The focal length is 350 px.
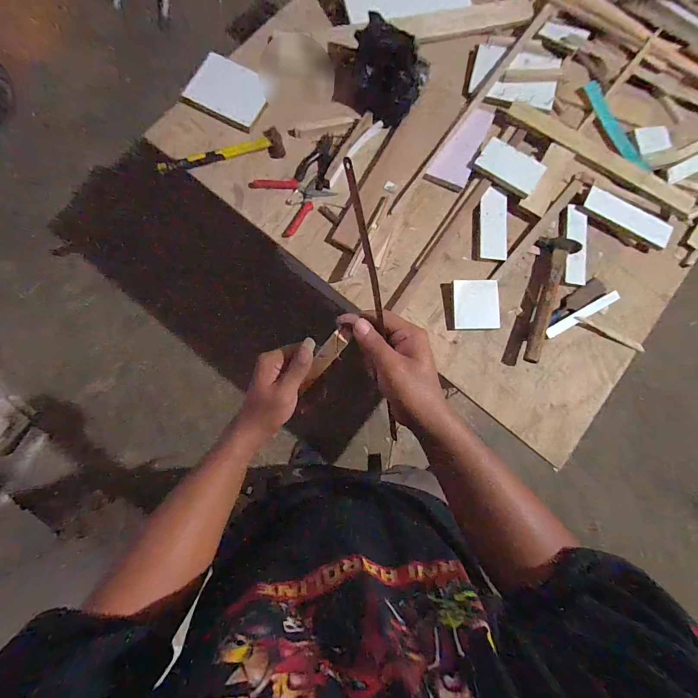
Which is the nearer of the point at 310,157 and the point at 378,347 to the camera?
the point at 378,347

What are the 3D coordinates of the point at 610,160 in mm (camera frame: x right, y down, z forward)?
(637, -461, 844)

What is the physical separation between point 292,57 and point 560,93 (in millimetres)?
666

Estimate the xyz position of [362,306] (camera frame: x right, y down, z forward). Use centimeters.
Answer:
(3.0, -9.6, 77.6)

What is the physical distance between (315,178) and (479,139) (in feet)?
1.293

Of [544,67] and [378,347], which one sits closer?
[378,347]

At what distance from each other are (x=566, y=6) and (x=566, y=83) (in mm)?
211

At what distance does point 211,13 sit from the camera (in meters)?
0.900

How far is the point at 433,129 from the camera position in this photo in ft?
2.699

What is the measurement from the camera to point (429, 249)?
2.599 ft

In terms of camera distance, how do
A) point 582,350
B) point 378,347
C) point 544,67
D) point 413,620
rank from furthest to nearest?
point 544,67 > point 582,350 > point 378,347 > point 413,620

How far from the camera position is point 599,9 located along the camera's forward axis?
0.851 meters

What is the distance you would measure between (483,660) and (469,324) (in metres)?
0.623

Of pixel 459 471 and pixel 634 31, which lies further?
pixel 634 31

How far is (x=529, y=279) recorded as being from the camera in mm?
793

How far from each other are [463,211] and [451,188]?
0.065 metres

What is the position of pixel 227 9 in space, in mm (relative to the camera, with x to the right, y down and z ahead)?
(-315, -880, 896)

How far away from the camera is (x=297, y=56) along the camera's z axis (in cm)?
82.1

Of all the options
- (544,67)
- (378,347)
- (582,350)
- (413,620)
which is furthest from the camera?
(544,67)

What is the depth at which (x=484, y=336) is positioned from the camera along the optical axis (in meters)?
0.763

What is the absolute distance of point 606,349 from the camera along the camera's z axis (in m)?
0.778

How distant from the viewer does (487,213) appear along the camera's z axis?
2.612 feet

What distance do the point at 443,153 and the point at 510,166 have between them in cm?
15.5
